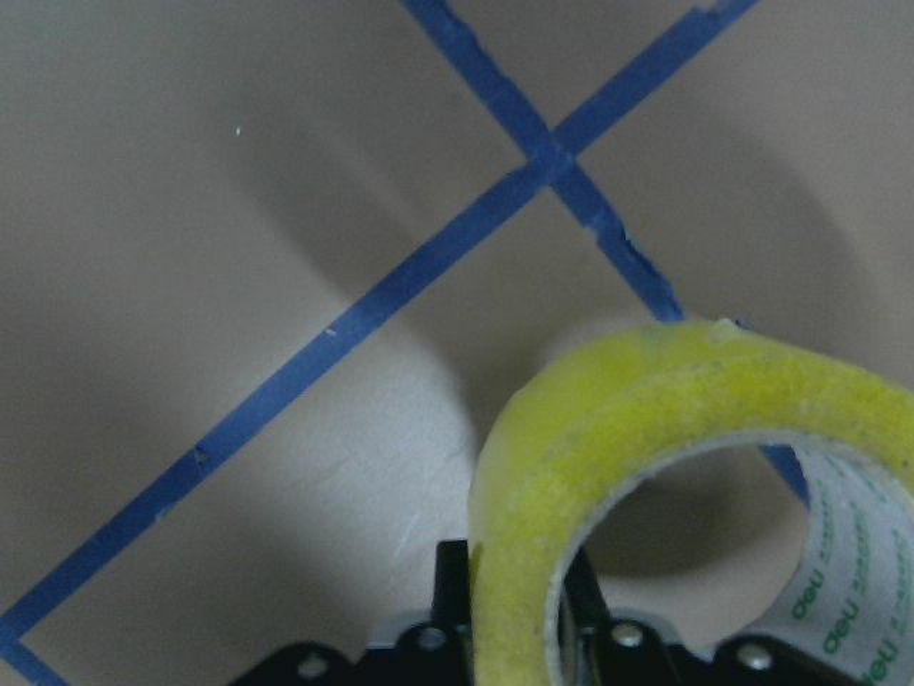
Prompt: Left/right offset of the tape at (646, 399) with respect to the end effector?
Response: 2.2 cm right

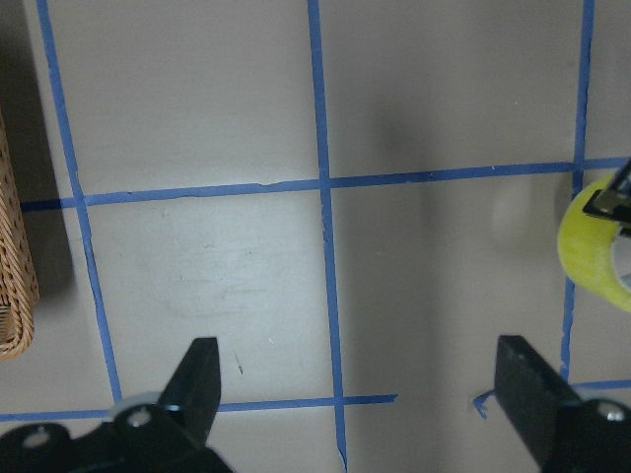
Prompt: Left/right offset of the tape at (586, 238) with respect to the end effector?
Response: 18.6 cm right

